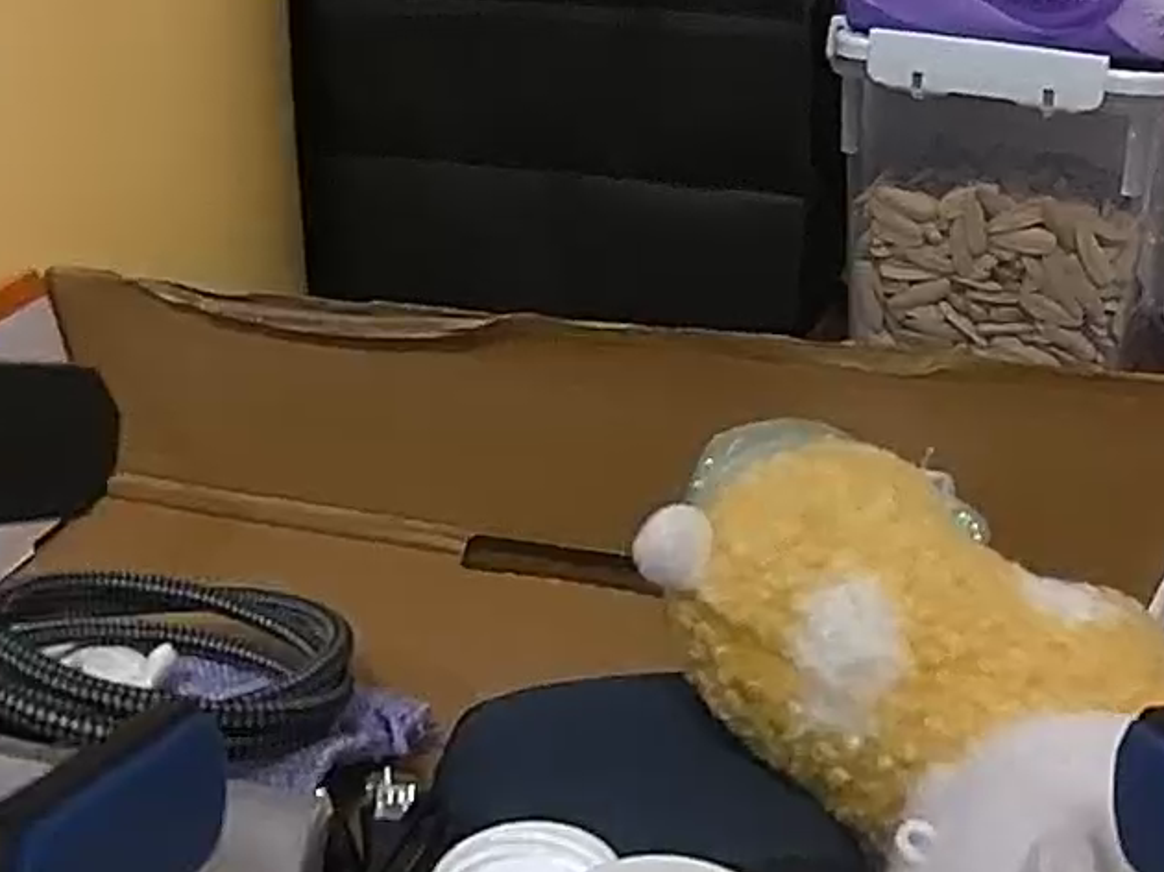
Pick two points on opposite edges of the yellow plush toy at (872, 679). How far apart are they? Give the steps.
Physical span ≈ 5.2 cm
Opposite edges: (794, 781), (982, 538)
Apparent span = sqrt((982 - 794)^2 + (781 - 538)^2) = 307 px
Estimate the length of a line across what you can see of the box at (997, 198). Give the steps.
Physical span ≈ 10.4 cm
Opposite edges: (850, 180), (1161, 220)
Apparent span = sqrt((1161 - 850)^2 + (220 - 180)^2) = 314 px
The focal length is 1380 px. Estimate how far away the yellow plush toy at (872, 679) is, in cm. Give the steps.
Depth = focal length * physical span / apparent span = 1380 * 5.2 / 307 = 23.4 cm
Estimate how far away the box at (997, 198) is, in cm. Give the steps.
Depth = focal length * physical span / apparent span = 1380 * 10.4 / 314 = 45.7 cm
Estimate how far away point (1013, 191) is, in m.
0.430
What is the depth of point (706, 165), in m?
0.475
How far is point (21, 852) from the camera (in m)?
0.088
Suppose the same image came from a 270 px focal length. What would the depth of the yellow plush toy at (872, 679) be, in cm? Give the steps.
Depth = focal length * physical span / apparent span = 270 * 5.2 / 307 = 4.6 cm
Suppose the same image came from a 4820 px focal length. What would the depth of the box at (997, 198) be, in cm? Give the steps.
Depth = focal length * physical span / apparent span = 4820 * 10.4 / 314 = 159.6 cm
